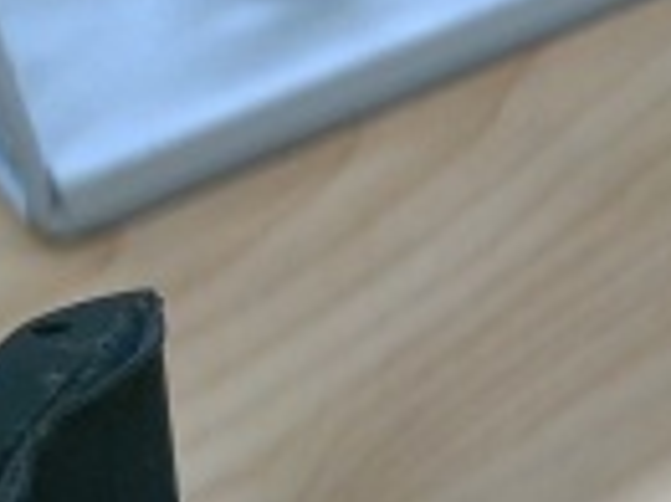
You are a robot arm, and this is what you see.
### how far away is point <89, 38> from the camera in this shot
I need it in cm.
23.1

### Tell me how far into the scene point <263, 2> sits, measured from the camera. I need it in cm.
23.6

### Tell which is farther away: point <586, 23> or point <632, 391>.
point <586, 23>

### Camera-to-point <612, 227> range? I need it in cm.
20.3

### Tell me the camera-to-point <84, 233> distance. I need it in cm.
21.1

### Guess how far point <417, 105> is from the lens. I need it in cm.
23.2

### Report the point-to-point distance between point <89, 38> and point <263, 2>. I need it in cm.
3.5

